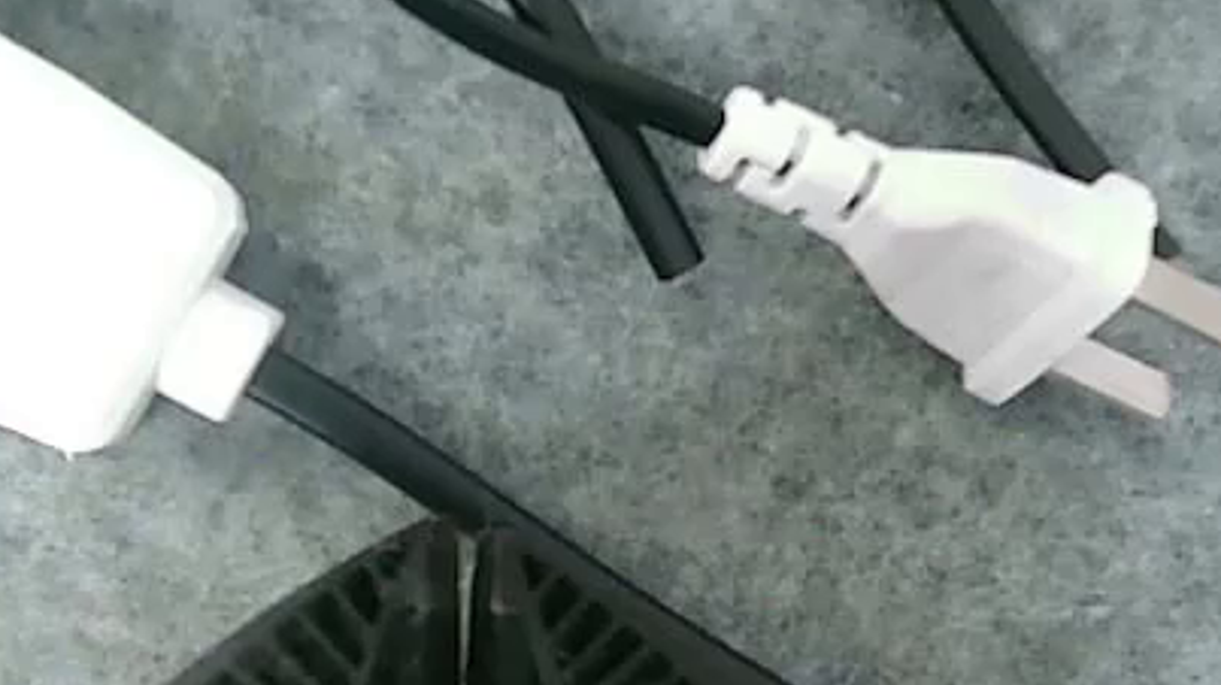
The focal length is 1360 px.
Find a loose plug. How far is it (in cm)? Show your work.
Pixel: (995, 271)
Opposite edges: (951, 358), (997, 157)
Size in the image = √((997 − 951)² + (358 − 157)²) = 206 px
Real size ≈ 2.0 cm
Distance = focal length × real size / size in the image = 1360 × 2.0 / 206 = 13.2 cm
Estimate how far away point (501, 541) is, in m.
0.12
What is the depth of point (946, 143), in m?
0.14
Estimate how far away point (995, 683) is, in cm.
14.0
